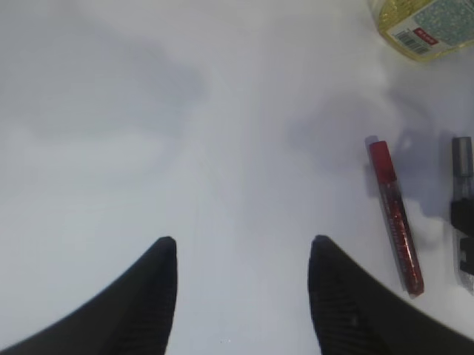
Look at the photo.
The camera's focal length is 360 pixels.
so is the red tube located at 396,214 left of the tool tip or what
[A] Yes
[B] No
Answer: B
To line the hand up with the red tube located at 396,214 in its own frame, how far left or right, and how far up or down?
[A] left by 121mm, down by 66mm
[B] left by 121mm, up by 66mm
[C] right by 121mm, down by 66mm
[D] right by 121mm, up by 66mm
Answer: C
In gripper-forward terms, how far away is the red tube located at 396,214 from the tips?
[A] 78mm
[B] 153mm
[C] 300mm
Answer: B
